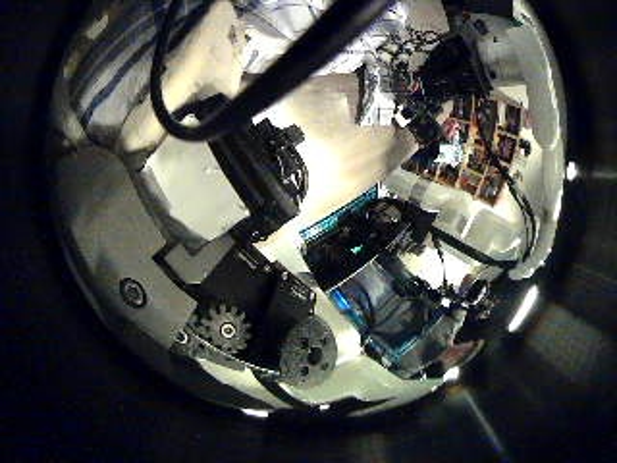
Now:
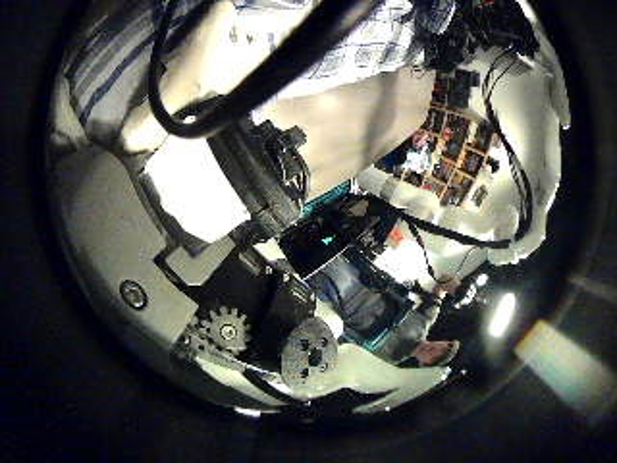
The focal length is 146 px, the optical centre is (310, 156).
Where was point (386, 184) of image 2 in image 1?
[415, 187]
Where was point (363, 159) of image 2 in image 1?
[388, 160]
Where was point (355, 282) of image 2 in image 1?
[387, 289]
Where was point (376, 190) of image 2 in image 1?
[406, 193]
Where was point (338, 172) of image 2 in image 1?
[358, 182]
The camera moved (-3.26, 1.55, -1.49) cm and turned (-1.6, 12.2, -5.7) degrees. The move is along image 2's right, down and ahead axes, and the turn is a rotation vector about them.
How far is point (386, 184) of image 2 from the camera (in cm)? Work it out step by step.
Same point in image 1: (415, 187)
Lens distortion: too large to triangulate
Depth ~ 46.8 cm
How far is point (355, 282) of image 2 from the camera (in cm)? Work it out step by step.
Same point in image 1: (387, 289)
Lens distortion: too large to triangulate
Depth ~ 59.1 cm
